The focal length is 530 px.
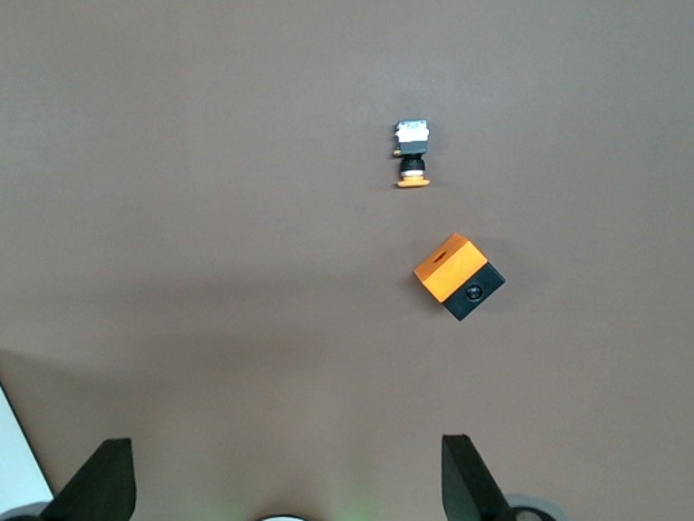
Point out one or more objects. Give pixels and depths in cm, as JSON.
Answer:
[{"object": "yellow-capped button", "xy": [413, 156], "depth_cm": 62.9}, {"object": "orange cube", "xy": [461, 275], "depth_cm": 59.9}]

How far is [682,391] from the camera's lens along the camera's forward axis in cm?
71.0

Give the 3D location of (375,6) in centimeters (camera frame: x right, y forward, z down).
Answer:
(3.3, 61.7, -30.2)

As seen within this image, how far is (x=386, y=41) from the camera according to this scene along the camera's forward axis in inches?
24.61

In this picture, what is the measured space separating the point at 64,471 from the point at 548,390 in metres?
0.68

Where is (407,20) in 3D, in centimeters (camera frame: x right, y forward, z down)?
(7.2, 62.1, -28.5)

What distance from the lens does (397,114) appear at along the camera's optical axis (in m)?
0.64

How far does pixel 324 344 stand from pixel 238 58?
37.4 cm

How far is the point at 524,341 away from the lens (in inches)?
27.34

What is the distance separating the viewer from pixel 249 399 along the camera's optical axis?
70.2cm

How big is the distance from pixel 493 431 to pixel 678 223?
0.35m

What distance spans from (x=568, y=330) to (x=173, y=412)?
21.12 inches

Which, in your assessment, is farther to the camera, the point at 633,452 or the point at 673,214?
the point at 633,452

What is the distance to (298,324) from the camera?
68.5 cm

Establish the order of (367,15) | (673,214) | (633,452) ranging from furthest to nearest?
(633,452) > (673,214) > (367,15)

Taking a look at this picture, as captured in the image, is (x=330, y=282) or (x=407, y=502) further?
(x=407, y=502)

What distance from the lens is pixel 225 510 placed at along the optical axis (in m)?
0.73

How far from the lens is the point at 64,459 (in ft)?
2.33
